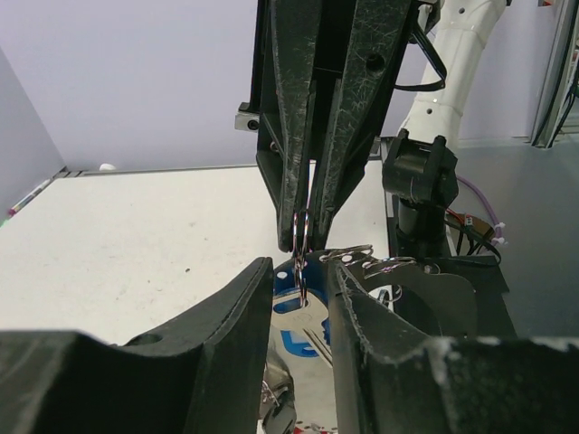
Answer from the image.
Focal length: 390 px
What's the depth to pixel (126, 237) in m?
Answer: 0.665
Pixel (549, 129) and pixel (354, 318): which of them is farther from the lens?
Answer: pixel (549, 129)
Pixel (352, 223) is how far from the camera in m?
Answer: 0.606
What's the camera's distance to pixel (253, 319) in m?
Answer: 0.105
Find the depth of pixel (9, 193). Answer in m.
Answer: 0.825
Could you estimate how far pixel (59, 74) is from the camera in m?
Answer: 0.830
